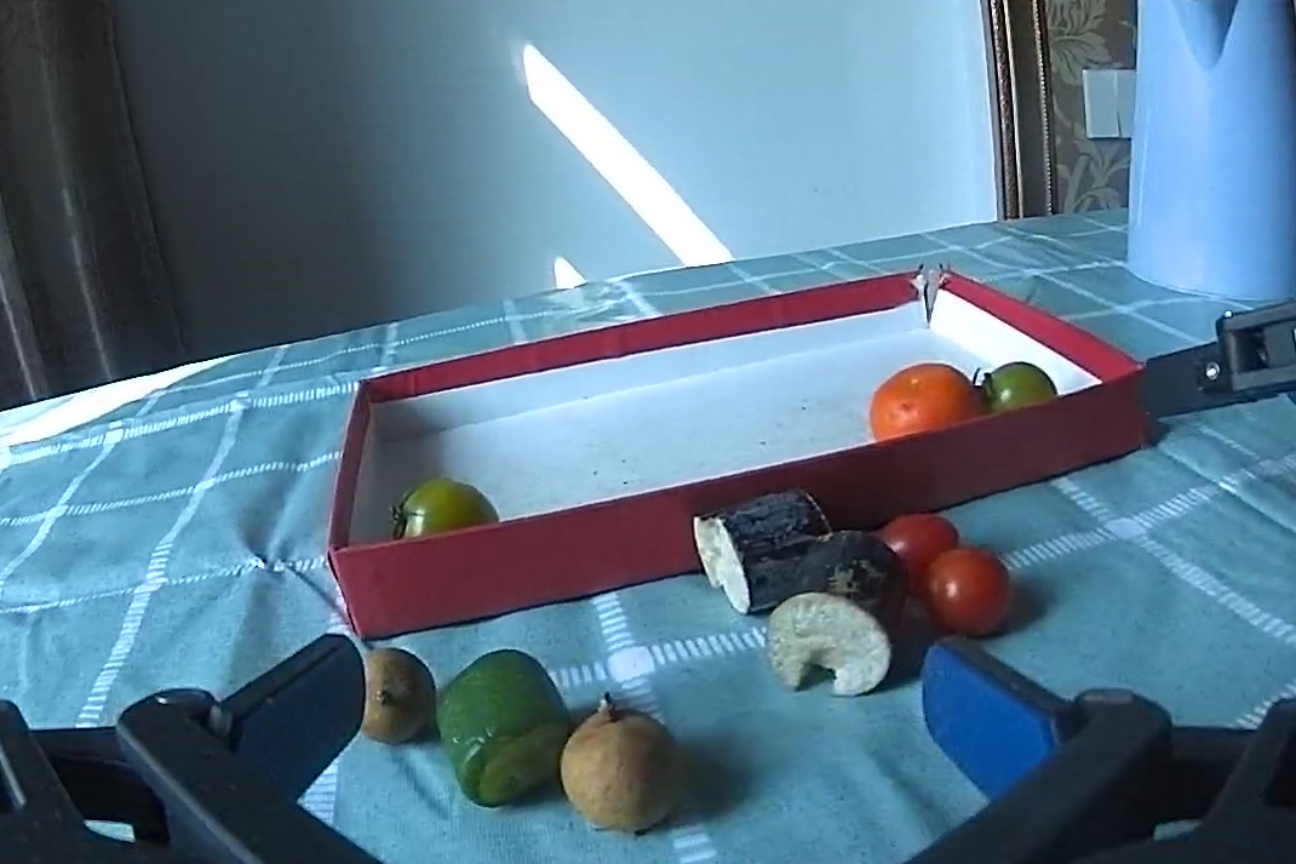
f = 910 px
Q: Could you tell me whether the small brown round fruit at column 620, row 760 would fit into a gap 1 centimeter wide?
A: no
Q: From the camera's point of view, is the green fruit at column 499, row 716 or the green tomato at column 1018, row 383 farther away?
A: green tomato
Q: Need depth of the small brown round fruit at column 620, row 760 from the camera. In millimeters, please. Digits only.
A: 191
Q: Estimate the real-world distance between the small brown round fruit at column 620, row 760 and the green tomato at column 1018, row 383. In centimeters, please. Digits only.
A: 23.1
